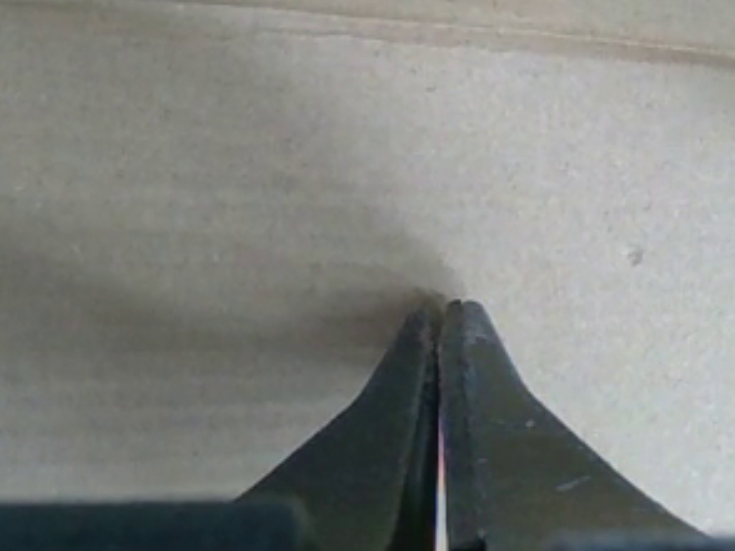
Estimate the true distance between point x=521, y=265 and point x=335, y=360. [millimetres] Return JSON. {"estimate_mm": 29}
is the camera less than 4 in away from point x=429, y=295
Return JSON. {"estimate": false}
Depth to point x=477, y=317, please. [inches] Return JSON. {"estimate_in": 5.7}
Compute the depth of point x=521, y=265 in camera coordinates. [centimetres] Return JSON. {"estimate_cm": 15.1}
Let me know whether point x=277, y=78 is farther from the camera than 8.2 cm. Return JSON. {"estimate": true}
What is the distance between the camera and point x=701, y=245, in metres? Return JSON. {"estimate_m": 0.158}
